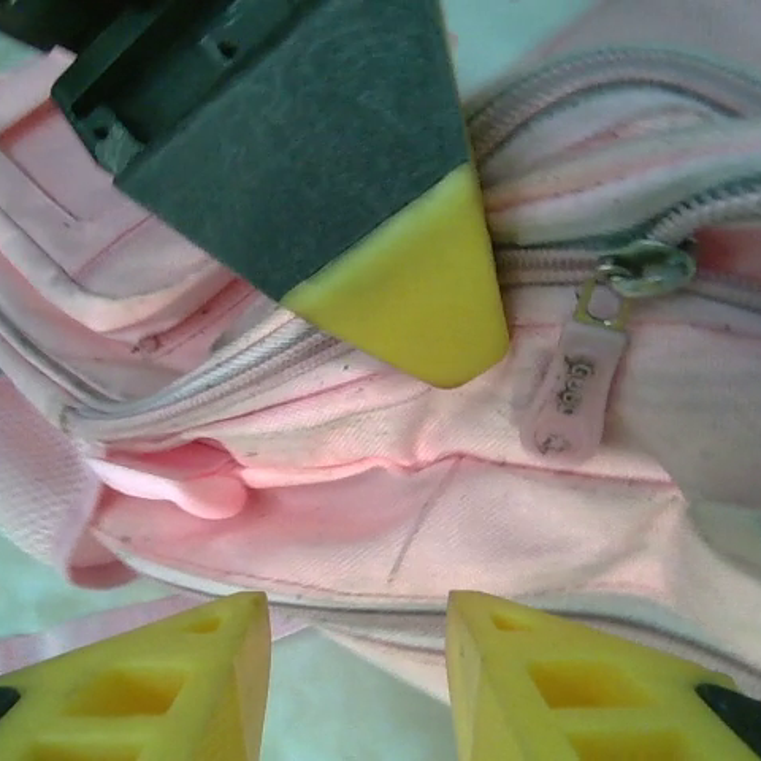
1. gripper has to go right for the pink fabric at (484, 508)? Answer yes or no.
Yes
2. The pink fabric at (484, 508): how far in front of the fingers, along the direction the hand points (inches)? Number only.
1.6
